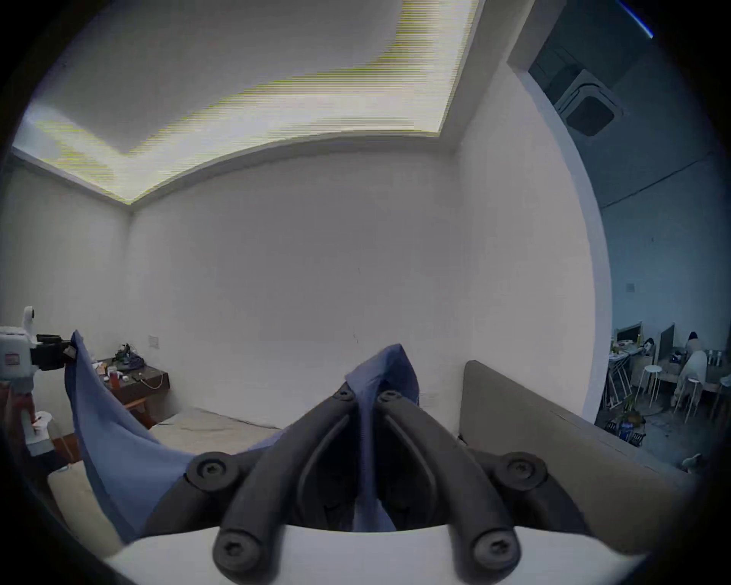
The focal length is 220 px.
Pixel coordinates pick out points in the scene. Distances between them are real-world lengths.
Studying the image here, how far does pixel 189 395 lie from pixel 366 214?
191.3cm

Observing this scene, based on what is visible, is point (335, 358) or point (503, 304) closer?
point (503, 304)

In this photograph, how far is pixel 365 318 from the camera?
1212 mm

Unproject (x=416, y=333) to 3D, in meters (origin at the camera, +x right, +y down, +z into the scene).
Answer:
(0.289, 0.229, 1.196)

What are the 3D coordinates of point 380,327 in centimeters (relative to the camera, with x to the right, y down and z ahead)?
(8.3, 19.4, 120.6)

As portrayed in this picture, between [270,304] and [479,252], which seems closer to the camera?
[479,252]

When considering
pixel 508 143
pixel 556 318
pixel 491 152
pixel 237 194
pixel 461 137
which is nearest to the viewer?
pixel 556 318

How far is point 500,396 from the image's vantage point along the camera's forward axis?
2.352 ft

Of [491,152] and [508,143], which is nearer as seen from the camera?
[508,143]

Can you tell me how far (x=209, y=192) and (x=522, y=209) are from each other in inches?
78.74

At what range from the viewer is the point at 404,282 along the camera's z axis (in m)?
1.213

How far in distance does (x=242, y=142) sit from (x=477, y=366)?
2024 millimetres

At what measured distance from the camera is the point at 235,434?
101.9 centimetres

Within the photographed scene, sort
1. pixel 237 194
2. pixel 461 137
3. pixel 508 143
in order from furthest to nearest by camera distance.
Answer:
pixel 237 194, pixel 461 137, pixel 508 143

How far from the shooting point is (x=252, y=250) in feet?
4.128

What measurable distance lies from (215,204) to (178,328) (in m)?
0.992

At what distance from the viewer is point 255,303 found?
1.239m

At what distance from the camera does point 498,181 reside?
0.799m

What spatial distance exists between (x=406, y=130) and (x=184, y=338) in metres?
2.135

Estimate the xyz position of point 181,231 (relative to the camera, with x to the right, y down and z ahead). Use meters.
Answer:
(-1.491, -0.501, 1.295)

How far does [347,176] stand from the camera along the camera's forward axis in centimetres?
126.0

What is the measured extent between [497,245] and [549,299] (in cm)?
41.5

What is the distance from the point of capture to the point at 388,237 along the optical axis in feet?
4.034
